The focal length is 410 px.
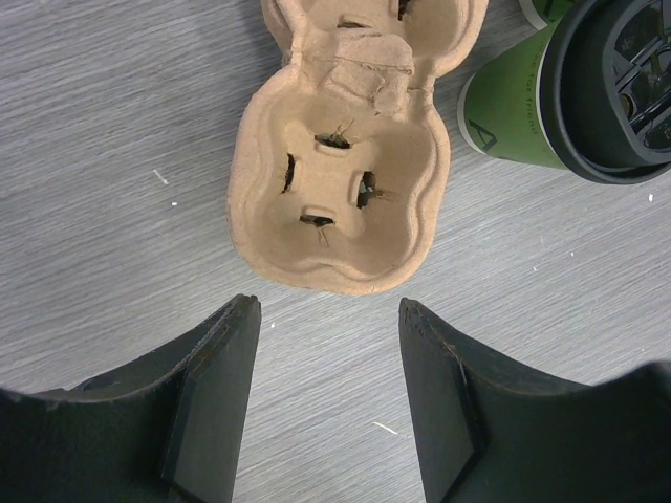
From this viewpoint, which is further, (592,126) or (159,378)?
(592,126)

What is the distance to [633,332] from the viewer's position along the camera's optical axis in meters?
0.354

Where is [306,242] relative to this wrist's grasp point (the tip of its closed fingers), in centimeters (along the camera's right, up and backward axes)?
(-1.2, 2.4, -6.5)

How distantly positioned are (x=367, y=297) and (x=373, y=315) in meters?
0.015

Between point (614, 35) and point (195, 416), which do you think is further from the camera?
point (614, 35)

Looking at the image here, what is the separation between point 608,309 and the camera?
0.343 m

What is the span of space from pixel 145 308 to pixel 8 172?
0.107m

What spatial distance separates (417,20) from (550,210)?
17.8cm

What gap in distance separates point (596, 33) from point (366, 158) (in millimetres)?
120

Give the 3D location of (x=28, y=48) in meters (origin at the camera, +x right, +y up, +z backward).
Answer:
(-0.166, 0.111, -0.220)

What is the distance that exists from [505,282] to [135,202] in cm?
26.6

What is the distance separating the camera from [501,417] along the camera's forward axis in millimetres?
61

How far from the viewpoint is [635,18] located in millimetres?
163

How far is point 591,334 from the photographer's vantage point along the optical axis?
1.131 feet

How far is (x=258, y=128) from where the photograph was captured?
0.596 ft

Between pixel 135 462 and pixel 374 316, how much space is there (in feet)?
0.803

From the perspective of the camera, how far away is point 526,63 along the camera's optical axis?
0.195m

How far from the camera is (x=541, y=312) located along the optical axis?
0.329 m

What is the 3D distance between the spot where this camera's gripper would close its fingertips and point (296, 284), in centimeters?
5.3

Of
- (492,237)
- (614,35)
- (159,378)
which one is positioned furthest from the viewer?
(492,237)

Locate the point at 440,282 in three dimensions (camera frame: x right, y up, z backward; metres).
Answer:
(0.077, -0.021, -0.303)

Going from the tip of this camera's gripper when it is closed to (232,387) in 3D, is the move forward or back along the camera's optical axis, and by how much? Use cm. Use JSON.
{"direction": "back", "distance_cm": 3.8}

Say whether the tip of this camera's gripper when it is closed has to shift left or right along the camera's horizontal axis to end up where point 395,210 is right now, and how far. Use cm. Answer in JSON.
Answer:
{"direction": "right", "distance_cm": 3.5}

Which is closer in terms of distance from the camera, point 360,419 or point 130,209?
point 130,209

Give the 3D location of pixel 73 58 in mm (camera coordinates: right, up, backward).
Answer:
(-145, 108, -225)

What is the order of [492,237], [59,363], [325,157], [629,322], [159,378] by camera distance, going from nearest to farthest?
1. [159,378]
2. [325,157]
3. [59,363]
4. [492,237]
5. [629,322]

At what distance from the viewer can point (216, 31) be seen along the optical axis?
0.237m
